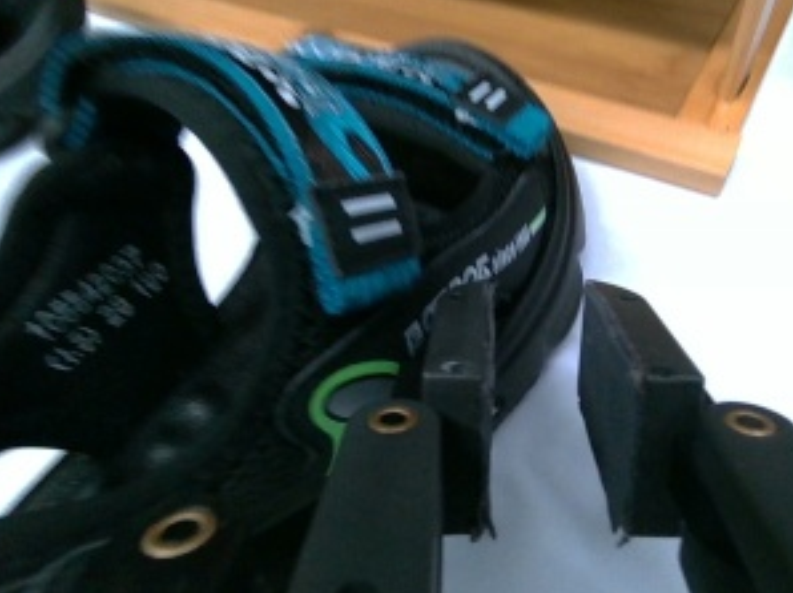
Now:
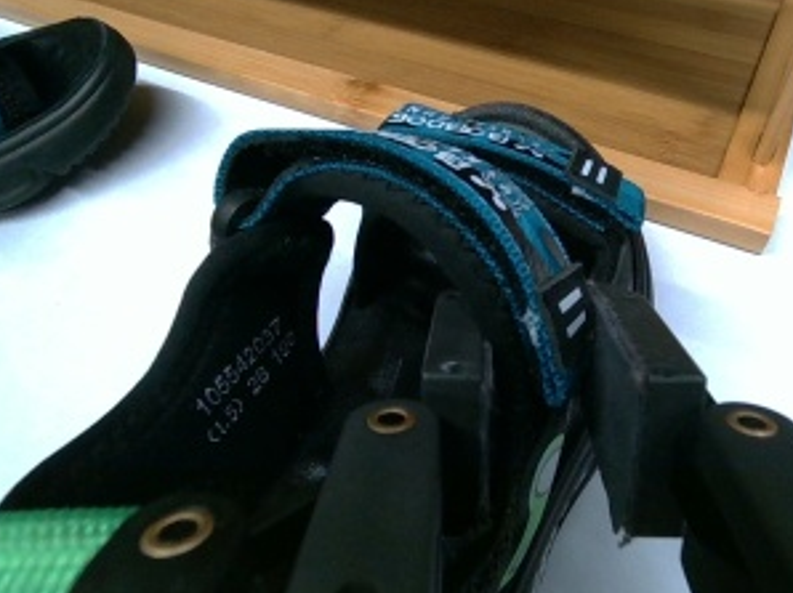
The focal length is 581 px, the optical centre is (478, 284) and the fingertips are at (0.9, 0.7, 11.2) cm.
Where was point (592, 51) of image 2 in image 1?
out of view
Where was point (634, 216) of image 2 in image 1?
[530, 144]
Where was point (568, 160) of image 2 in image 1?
[459, 85]
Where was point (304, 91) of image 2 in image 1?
[257, 40]
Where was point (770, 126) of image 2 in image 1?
[733, 56]
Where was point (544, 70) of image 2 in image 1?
[508, 11]
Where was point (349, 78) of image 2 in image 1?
[305, 26]
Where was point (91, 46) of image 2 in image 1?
out of view
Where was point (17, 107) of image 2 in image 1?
out of view
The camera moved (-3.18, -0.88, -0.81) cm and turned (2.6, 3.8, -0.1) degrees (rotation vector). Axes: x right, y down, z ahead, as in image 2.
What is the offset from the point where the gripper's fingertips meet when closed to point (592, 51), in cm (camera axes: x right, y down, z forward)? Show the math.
Same point in image 1: out of view, so can't triangulate
Depth by eye: about 25.8 cm
Right of the camera = (x - centre x) * depth / focal length = (592 - 478) * 25.8 / 581 = 5.1 cm
Down from the camera = (y - centre y) * depth / focal length = (51 - 284) * 25.8 / 581 = -10.3 cm
Offset = (right, down, depth) - fingertips = (5.1, -10.3, 25.8) - (0.9, 0.7, 11.2) = (4.2, -11.0, 14.6) cm
Is that point where the fingertips would close? no
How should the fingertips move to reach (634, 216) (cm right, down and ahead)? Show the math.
Same point in image 1: (530, 144)
Lens distortion: small
Corrected for the turn = (530, 144) rotated by (-2.6, -3.8, 0.1) degrees = (491, 172)
Parallax in x = 491 - 634 = -143 px
Pixels from centre = 491 - 478 = 13 px
Depth = (focal length * move right - pixels from centre * move ahead) / parallax = (581 * (-3.18) - 13 * (-0.81)) / (-143) = (-1847.58 - (-10.53)) / (-143) = -1837.05 / (-143) = 12.8 cm
Right of the camera = (x - centre x) * depth / focal length = (634 - 478) * 12.8 / 581 = 3.4 cm
Down from the camera = (y - centre y) * depth / focal length = (216 - 284) * 12.8 / 581 = -1.5 cm
Offset = (right, down, depth) - fingertips = (3.4, -1.5, 12.8) - (0.9, 0.7, 11.2) = (2.5, -2.2, 1.6) cm
Is that point where the fingertips would close? no
